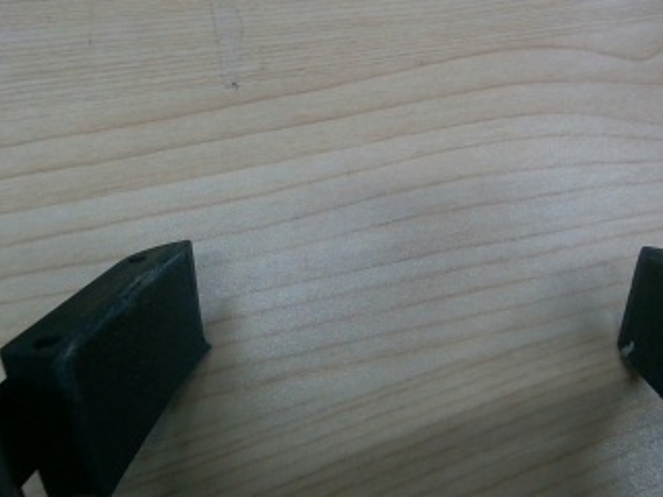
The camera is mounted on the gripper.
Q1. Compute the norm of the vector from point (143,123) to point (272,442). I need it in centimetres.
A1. About 9.1 cm.

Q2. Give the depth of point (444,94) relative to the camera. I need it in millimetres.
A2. About 126 mm.

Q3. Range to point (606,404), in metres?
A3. About 0.089 m.

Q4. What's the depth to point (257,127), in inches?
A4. About 4.9 in.

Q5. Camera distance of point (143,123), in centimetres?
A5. About 12.8 cm.

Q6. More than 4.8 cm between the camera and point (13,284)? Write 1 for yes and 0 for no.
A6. 1

